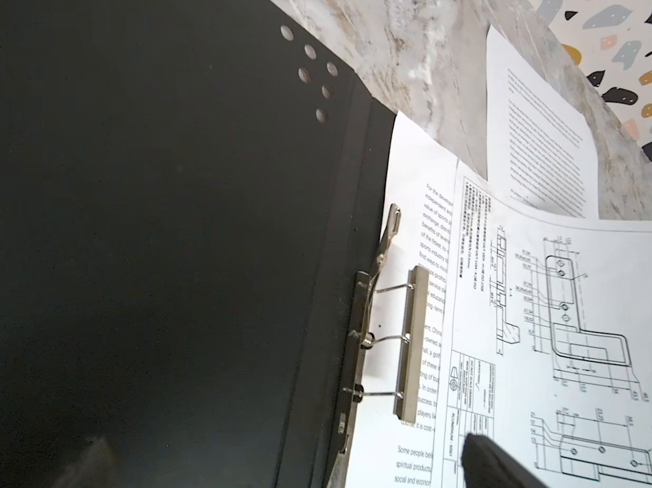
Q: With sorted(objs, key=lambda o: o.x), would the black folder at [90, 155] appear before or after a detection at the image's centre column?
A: before
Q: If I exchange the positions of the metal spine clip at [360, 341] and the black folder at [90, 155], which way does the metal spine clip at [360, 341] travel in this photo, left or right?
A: left
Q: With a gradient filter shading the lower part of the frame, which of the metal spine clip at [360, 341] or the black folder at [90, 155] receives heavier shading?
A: the metal spine clip
